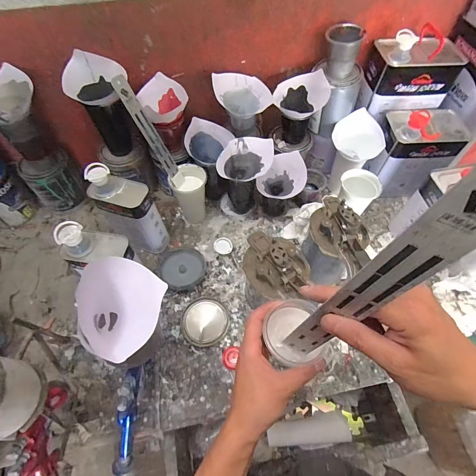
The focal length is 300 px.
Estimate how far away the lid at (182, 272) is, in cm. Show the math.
Edge pixels: (158, 269), (206, 269)
Actual size ≈ 10.8 cm
Size in pixels = 206 - 158 = 48 px
Distance = focal length × actual size / size in pixels = 300 × 10.8 / 48 = 67.5 cm
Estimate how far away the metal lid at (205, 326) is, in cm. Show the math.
Edge pixels: (204, 298), (204, 347)
Actual size ≈ 10.1 cm
Size in pixels = 347 - 298 = 49 px
Distance = focal length × actual size / size in pixels = 300 × 10.1 / 49 = 61.8 cm
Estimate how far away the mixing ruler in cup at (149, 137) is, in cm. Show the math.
Edge pixels: (115, 76), (180, 186)
Actual size ≈ 25.8 cm
Size in pixels = √((180 - 115)² + (186 - 76)²) = 128 px
Distance = focal length × actual size / size in pixels = 300 × 25.8 / 128 = 60.5 cm
